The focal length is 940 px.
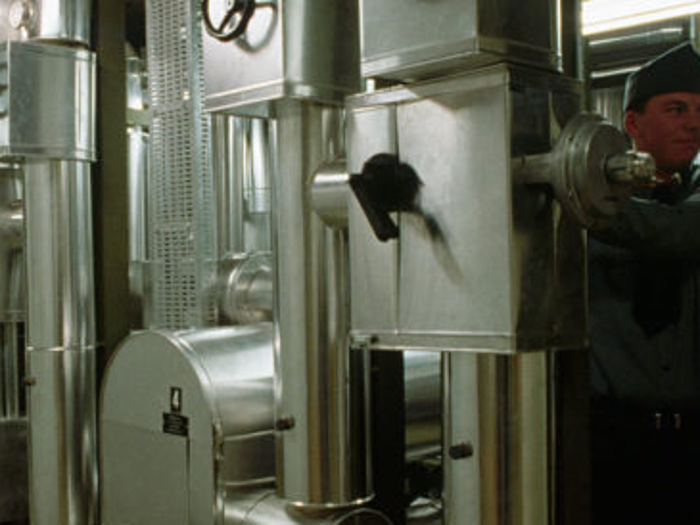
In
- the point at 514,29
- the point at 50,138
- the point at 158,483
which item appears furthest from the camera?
the point at 50,138

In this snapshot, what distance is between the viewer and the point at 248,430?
206 centimetres

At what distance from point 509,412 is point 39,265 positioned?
68.4 inches

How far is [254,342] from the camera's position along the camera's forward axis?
222 cm

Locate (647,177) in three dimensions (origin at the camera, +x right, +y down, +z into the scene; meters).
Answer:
(0.46, -0.13, 1.53)

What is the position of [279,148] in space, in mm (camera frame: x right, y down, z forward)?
(-149, -235, 1942)

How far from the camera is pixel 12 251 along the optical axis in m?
2.95

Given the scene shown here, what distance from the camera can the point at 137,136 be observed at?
4937mm

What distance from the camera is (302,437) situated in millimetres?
1894

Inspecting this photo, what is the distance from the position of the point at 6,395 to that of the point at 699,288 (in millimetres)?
2147

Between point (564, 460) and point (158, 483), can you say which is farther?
point (158, 483)

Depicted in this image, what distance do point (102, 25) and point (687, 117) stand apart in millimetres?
1778

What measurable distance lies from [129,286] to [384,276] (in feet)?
5.68

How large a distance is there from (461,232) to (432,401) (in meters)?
1.08

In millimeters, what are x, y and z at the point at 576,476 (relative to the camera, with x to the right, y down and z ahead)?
(384, 367, 1643)

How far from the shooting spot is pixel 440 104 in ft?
5.05

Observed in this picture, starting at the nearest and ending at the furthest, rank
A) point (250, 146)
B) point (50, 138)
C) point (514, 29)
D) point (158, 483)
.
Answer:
point (514, 29), point (158, 483), point (50, 138), point (250, 146)

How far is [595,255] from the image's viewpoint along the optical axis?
214 centimetres

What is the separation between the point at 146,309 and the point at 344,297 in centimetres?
113

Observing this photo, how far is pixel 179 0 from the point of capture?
2.65m

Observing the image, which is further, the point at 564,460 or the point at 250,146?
the point at 250,146

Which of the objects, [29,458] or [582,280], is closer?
[582,280]

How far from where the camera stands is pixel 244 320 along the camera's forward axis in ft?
8.24
